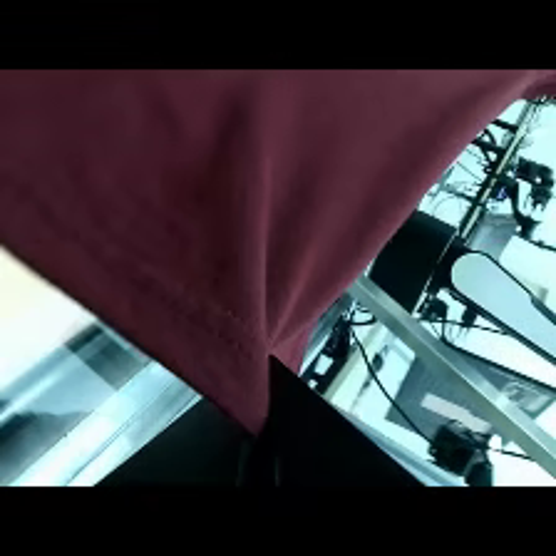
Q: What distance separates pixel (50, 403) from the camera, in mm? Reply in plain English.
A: Seen from the camera, pixel (50, 403) lies at a depth of 318 millimeters.
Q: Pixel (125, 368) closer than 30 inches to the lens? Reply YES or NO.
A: YES
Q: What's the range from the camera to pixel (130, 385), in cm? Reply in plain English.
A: Pixel (130, 385) is at a depth of 38.7 centimeters.
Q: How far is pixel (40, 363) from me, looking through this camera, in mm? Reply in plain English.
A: The distance from the camera to pixel (40, 363) is 292 millimeters.
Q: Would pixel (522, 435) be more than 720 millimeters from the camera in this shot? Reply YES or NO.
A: NO
